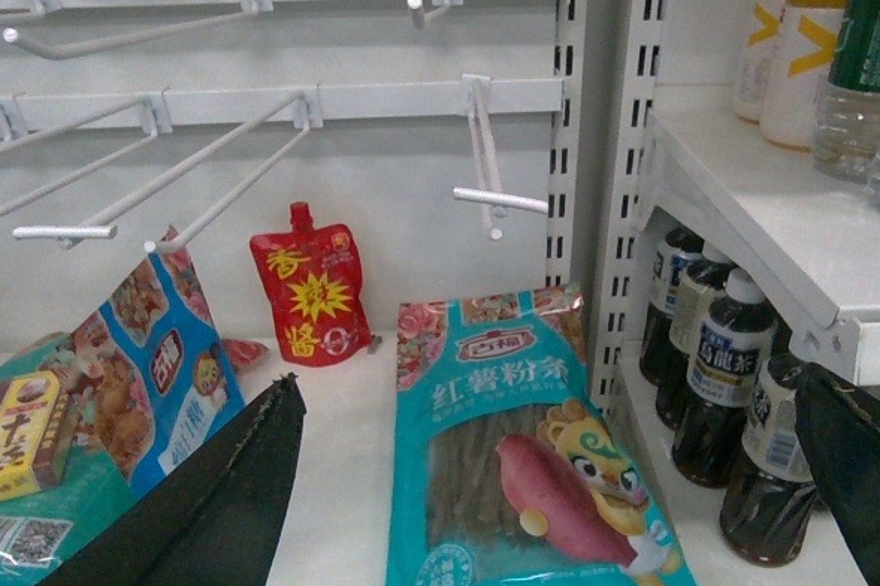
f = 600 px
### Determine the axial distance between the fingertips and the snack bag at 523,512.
19.1 cm

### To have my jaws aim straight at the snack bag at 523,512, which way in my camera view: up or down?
down

